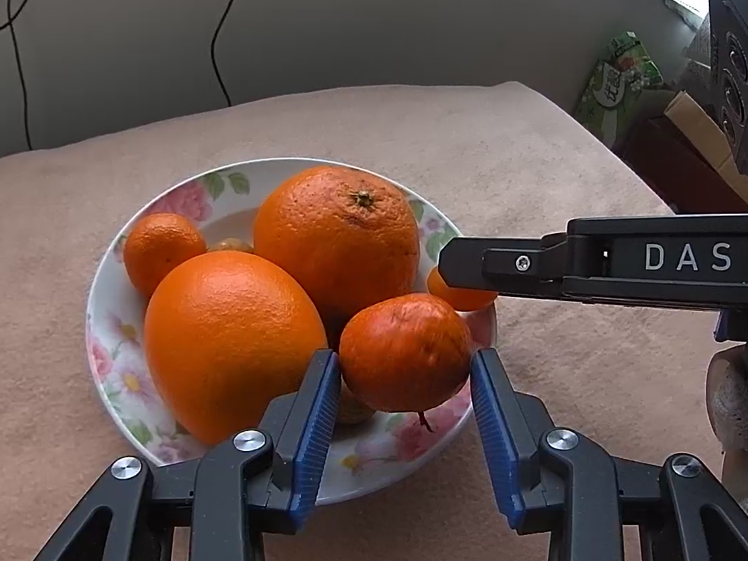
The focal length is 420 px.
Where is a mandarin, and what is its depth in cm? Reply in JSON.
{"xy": [404, 352], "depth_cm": 10.8}
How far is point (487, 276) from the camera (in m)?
0.141
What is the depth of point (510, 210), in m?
0.288
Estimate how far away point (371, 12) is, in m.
0.448
